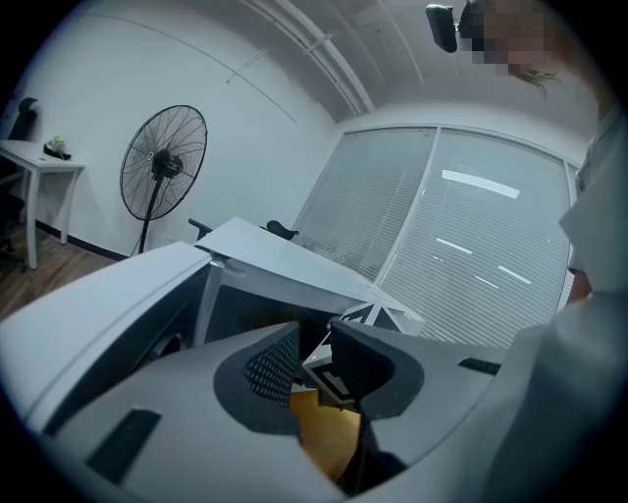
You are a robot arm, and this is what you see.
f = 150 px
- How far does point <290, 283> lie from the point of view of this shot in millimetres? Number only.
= 152
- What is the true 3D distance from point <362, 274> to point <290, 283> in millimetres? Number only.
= 947
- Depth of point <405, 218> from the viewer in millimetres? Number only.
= 911
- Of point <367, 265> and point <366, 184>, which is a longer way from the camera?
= point <366, 184>
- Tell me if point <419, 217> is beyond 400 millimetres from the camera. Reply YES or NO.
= YES.
